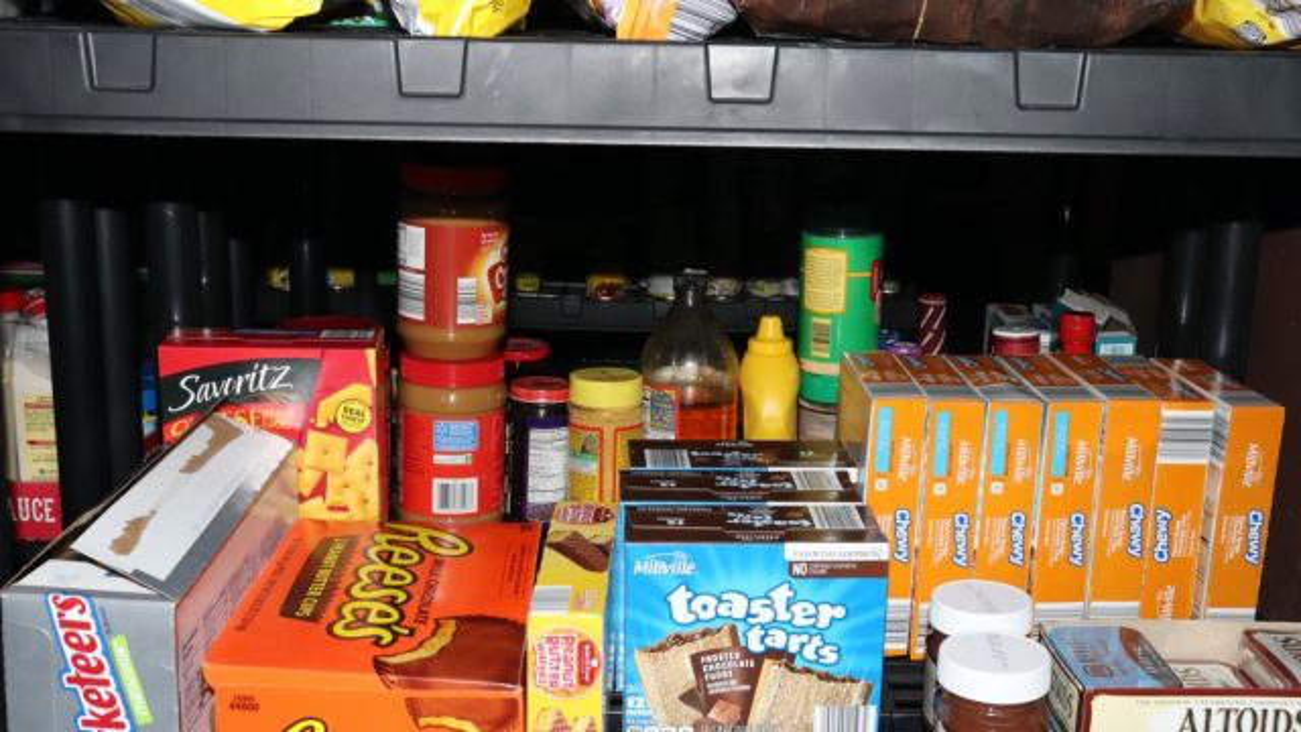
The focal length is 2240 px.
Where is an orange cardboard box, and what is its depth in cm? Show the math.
Pixel: (944, 482)
Endpoints: (919, 657), (948, 364)
Size in the image = sqrt((948 - 919)^2 + (657 - 364)^2) = 294 px
Real size: about 19.0 cm
Distance = focal length * real size / size in the image = 2240 * 19.0 / 294 = 144.8 cm
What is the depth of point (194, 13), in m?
1.241
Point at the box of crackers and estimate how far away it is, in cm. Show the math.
Pixel: (293, 403)
Endpoints: (165, 338), (387, 454)
Size in the image = sqrt((387 - 165)^2 + (454 - 338)^2) = 250 px
Real size: about 16.6 cm
Distance = focal length * real size / size in the image = 2240 * 16.6 / 250 = 148.7 cm
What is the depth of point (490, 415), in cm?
155.0
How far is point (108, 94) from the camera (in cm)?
123.3
